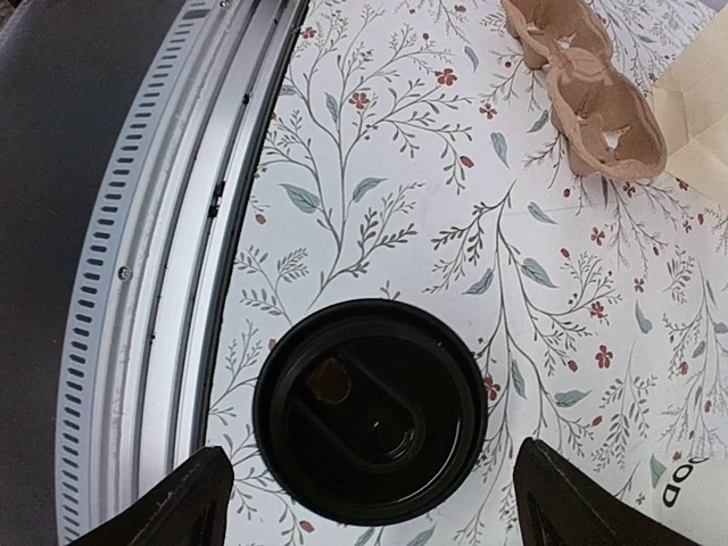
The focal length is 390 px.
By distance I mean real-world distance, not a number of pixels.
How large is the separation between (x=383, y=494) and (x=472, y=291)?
16.5 cm

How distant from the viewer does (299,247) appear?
260 millimetres

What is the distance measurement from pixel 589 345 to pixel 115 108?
17.50 inches

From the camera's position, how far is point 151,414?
0.768 feet

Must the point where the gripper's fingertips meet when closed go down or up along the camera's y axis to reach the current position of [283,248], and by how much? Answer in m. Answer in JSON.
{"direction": "up", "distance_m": 0.067}

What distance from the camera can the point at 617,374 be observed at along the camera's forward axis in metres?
0.244

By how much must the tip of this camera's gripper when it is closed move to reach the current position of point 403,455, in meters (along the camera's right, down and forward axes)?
(0.011, 0.011, 0.028)

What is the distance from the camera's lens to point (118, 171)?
27.0 cm

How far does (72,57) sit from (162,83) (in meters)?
0.162

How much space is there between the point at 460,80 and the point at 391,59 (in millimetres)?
60

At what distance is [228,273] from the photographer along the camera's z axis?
26.0 centimetres

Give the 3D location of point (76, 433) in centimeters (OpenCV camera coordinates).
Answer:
(-22.6, 12.8, 22.7)

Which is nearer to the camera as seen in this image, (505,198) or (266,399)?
(266,399)

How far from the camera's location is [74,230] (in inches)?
10.22

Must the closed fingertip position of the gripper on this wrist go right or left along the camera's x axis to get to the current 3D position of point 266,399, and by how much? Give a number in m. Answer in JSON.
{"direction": "left", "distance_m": 0.036}

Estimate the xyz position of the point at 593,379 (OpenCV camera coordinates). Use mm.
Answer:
(167, 80, 243)

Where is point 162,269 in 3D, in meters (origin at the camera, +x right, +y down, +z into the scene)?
(-0.148, -0.001, 0.257)

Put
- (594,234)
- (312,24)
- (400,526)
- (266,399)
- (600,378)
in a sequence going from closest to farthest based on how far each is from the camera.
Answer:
(266,399) → (400,526) → (600,378) → (594,234) → (312,24)

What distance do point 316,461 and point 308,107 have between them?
25.3cm

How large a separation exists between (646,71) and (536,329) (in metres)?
0.323

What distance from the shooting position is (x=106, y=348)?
0.792 ft

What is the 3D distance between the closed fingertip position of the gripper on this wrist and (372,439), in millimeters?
29

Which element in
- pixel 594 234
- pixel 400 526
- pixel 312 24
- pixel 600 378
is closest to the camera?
pixel 400 526

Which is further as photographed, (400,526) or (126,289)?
(126,289)

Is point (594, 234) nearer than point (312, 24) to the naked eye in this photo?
Yes

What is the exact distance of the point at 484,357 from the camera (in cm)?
24.7

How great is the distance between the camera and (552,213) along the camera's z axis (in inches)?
10.57
